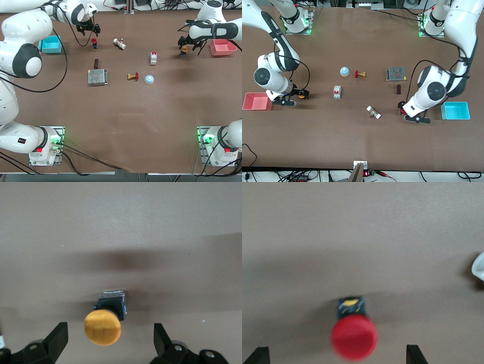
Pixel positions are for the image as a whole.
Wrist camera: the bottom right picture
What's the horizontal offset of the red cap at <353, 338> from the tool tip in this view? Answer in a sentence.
Centering the tool tip on the red cap at <353, 338> calls for a sideways translation of 1.0 centimeters right.
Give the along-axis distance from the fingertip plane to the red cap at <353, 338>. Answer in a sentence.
The approach-axis offset between the TCP and the red cap at <353, 338> is 3.1 centimeters.
